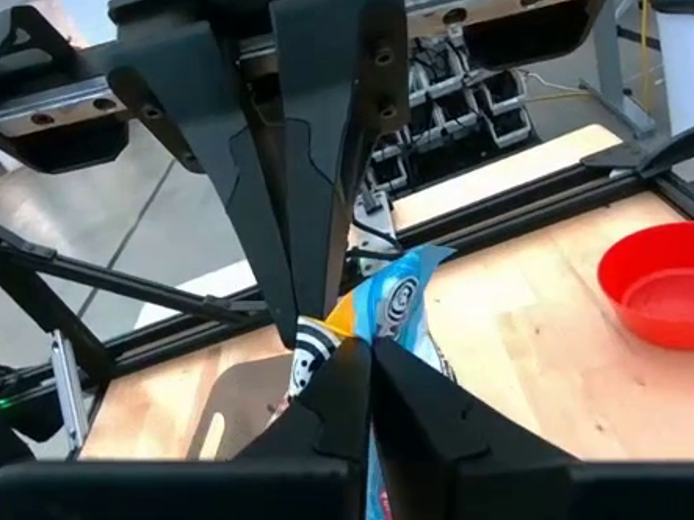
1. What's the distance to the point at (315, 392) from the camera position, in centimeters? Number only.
7.6
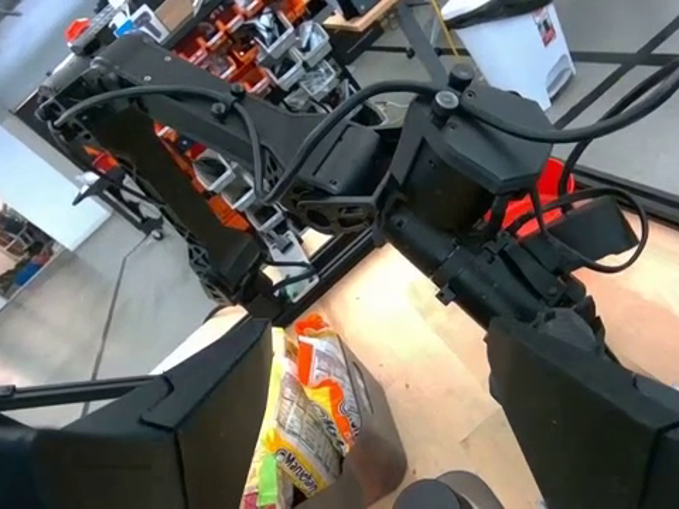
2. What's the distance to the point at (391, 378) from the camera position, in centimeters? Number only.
47.1
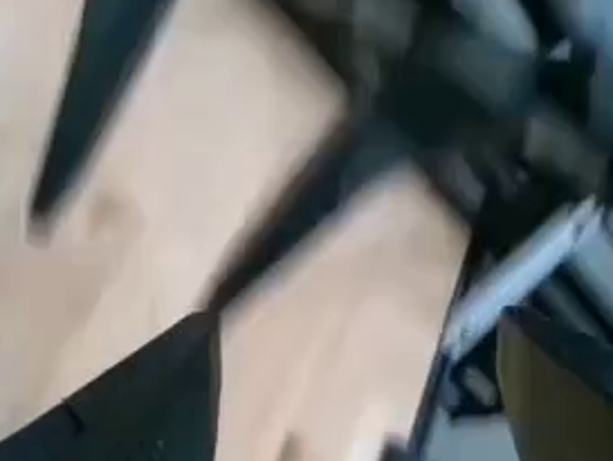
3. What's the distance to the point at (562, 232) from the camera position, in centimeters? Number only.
55.4
